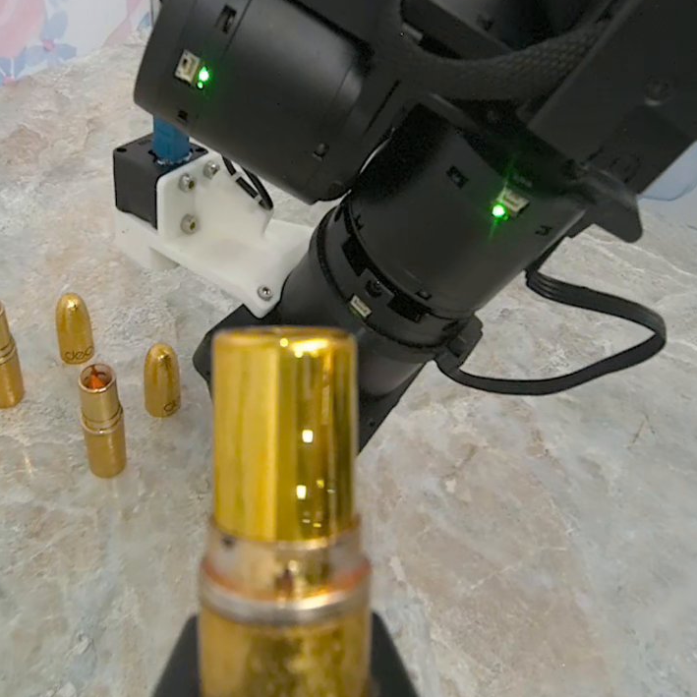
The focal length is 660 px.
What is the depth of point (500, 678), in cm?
27.2
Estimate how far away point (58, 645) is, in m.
0.27
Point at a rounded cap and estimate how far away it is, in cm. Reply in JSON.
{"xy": [281, 369], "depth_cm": 6.9}
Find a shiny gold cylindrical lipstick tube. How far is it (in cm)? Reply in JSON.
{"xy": [288, 569], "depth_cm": 6.5}
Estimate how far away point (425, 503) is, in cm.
33.0
